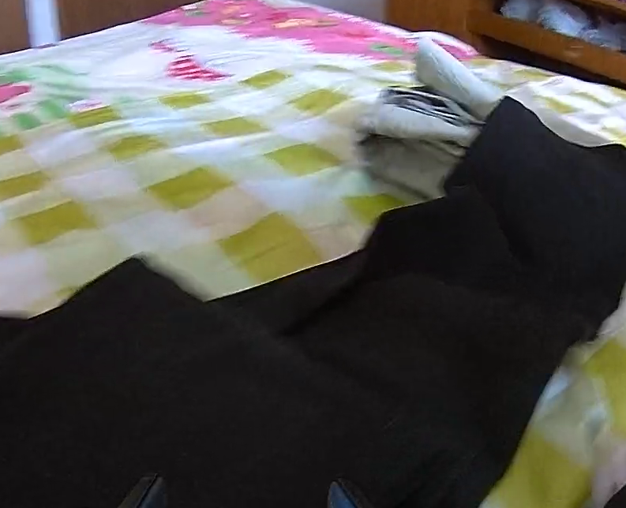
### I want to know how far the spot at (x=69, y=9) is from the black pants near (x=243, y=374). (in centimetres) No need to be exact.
It comes to 295cm.

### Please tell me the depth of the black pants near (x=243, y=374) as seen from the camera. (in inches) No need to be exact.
I'd say 10in.

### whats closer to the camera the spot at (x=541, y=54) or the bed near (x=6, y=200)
The closer one is the bed near (x=6, y=200).

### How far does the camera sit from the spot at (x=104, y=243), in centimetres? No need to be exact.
The spot at (x=104, y=243) sits about 38cm away.

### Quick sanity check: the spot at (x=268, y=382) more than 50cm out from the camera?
No

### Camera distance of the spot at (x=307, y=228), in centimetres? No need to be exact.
41cm from the camera.

